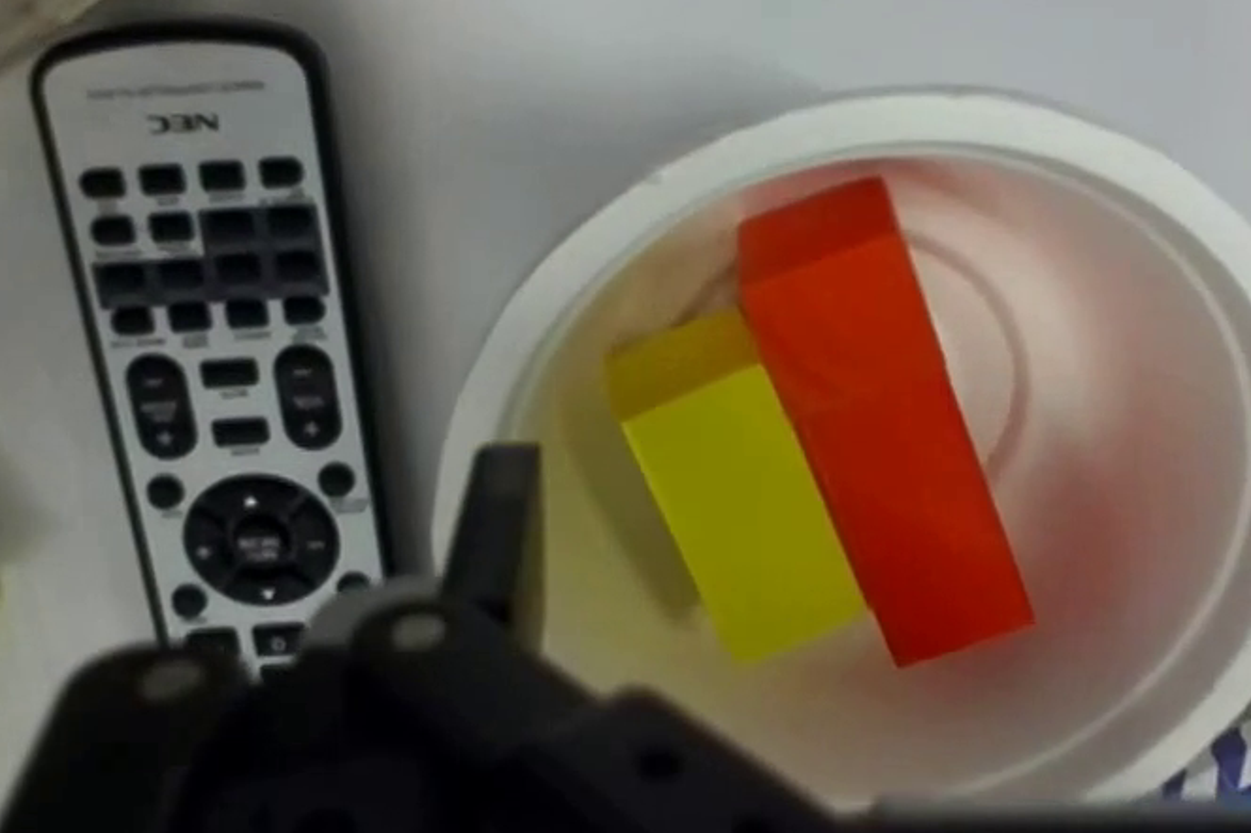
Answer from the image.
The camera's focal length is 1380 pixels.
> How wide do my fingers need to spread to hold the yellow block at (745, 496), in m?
0.029
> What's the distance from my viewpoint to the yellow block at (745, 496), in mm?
257
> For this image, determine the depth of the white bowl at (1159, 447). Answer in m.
0.261
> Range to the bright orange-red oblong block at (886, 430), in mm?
252
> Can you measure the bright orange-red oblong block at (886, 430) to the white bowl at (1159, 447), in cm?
5.4
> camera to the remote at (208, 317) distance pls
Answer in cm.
25.5
